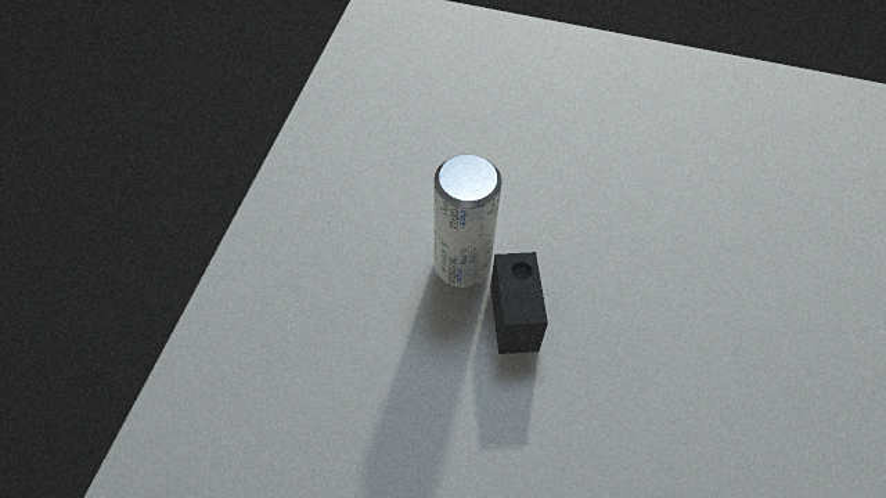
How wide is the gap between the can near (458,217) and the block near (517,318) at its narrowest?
Around 0.7 centimeters.
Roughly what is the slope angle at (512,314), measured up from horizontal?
Around 0°.
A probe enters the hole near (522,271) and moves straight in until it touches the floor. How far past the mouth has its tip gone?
Around 0.9 centimeters.
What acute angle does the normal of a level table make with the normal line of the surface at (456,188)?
Around 1°.
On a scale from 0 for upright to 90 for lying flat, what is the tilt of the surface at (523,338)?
Around 0°.
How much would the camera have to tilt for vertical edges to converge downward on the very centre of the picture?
Around 32°.
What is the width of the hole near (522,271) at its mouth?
Around 1.8 centimeters.
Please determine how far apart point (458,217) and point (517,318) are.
Around 9.6 centimeters.
